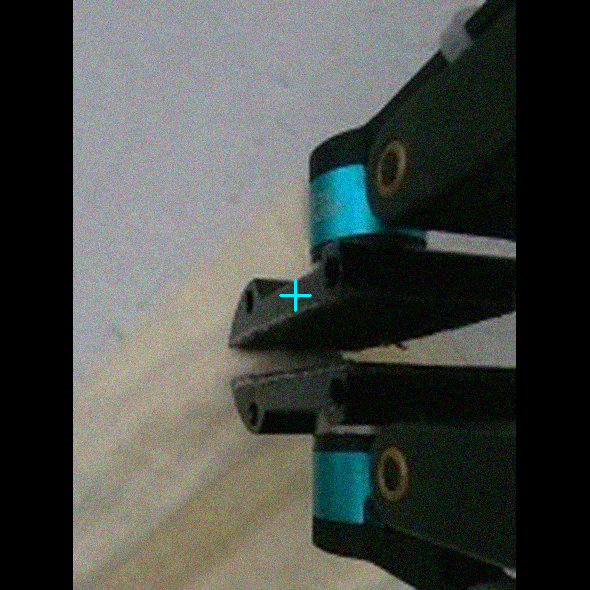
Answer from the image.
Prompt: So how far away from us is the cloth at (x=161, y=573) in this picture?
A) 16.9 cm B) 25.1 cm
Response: A) 16.9 cm

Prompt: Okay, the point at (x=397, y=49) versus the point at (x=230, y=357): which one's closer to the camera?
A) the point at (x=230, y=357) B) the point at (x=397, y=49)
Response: A) the point at (x=230, y=357)

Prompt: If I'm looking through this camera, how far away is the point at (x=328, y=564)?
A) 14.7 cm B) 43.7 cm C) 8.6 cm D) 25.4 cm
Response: A) 14.7 cm

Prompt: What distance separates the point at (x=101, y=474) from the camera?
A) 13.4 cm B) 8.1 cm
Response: A) 13.4 cm

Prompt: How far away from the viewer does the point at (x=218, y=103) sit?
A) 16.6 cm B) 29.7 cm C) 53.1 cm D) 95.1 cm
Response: A) 16.6 cm

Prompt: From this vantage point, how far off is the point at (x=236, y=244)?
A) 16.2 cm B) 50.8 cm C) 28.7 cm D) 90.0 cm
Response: A) 16.2 cm

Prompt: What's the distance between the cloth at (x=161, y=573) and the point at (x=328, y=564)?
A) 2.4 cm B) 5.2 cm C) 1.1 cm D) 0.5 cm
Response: B) 5.2 cm

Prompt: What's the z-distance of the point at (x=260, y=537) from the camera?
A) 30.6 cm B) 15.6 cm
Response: B) 15.6 cm

